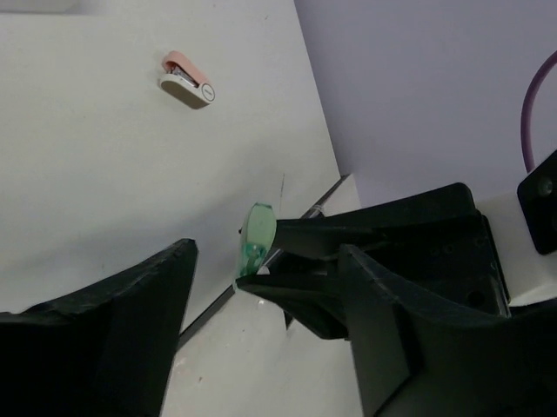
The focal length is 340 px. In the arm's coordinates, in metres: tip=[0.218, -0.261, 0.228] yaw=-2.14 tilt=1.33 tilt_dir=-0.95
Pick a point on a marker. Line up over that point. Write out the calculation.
Marker: at (258, 239)
Where the gripper would land: (263, 249)
Error right in the image ≈ -0.005 m
Error up in the image ≈ 0.004 m
Image right, in the arm's axes = (cos(yaw), sin(yaw)) = (cos(-2.14), sin(-2.14)) = (-0.539, -0.842)
Image up, in the arm's axes = (-sin(yaw), cos(yaw)) = (0.842, -0.539)
Move = error right * image right + error up * image up = -0.005 * (-0.539, -0.842) + 0.004 * (0.842, -0.539) = (0.006, 0.002) m
Target = tip + move = (0.218, -0.261) + (0.006, 0.002) = (0.224, -0.259) m
Length of the move = sqrt(0.006^2 + 0.002^2) = 0.006 m
Lined up before moving (within 0.02 m)? 0.006 < 0.02, so yes
